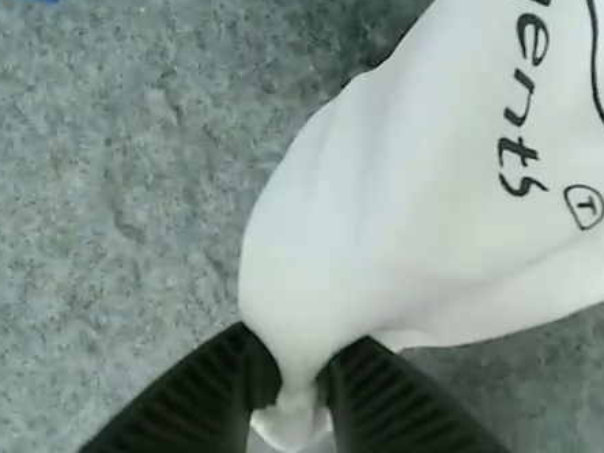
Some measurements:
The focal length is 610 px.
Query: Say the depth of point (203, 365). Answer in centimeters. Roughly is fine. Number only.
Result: 11
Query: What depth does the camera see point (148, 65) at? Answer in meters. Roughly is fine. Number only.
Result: 0.20
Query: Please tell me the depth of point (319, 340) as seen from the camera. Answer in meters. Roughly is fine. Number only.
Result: 0.12
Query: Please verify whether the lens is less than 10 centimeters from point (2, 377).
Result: nope
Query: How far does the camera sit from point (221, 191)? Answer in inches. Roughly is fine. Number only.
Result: 8
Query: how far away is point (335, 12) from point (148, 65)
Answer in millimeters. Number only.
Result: 62
